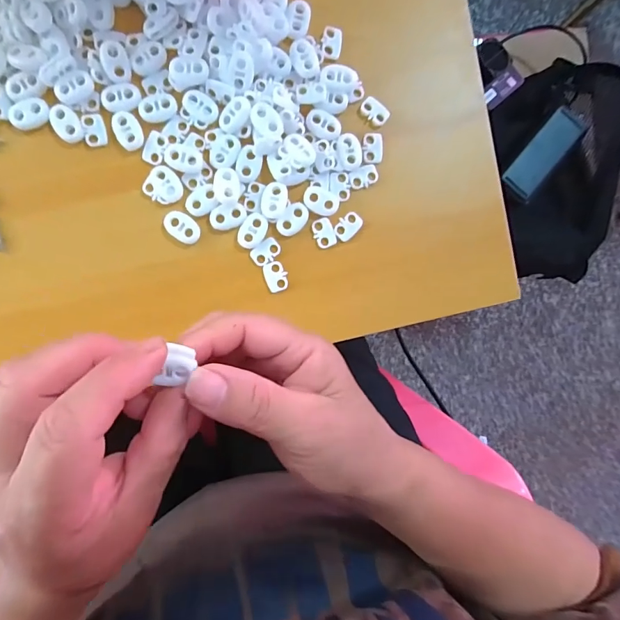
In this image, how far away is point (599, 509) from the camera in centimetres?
93.3

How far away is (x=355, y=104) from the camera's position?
0.840ft

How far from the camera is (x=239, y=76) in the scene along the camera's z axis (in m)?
0.234

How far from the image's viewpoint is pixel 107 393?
0.133 m

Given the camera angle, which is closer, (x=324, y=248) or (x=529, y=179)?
(x=324, y=248)

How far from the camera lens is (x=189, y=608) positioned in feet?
0.805

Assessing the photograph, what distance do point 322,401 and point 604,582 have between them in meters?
0.224

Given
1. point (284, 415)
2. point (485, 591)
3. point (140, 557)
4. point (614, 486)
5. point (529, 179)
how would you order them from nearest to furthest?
point (284, 415)
point (485, 591)
point (140, 557)
point (529, 179)
point (614, 486)

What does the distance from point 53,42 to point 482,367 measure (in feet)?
2.828

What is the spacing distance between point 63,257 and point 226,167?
0.111 metres

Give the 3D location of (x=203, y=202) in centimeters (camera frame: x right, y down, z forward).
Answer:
(-6.4, -6.5, 24.2)

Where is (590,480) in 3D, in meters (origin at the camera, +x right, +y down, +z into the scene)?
(0.606, 0.369, 0.917)

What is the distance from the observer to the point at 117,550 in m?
0.162

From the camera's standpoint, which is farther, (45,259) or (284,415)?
(45,259)

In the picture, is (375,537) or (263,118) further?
(375,537)

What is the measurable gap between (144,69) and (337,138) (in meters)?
0.121

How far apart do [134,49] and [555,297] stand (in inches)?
35.47

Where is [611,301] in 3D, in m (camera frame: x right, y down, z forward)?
(0.647, -0.019, 0.906)

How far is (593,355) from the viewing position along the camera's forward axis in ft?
2.972

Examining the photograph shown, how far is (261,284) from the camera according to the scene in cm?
25.3

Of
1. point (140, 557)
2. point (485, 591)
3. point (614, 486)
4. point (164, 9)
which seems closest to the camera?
point (164, 9)

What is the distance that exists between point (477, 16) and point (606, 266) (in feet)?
1.927

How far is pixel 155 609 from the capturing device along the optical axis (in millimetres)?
246
